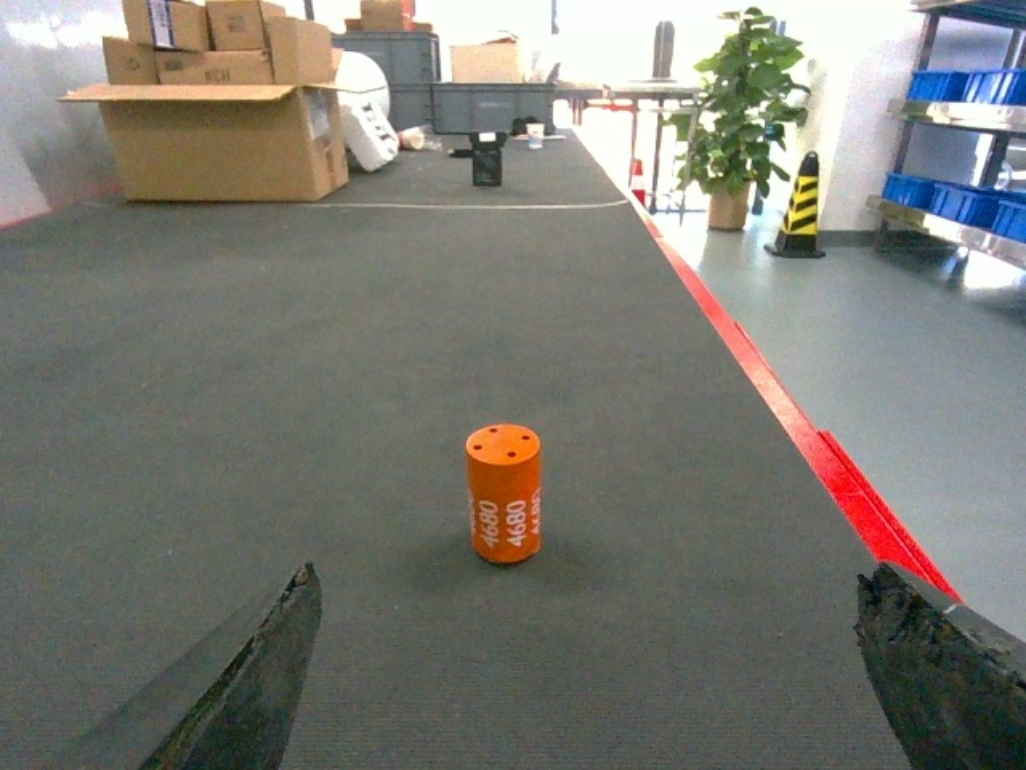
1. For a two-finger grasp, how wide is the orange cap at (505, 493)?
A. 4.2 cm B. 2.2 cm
A.
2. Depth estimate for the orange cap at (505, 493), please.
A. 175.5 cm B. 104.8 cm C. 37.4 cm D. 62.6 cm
C.
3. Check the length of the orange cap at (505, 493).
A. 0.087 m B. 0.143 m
A.
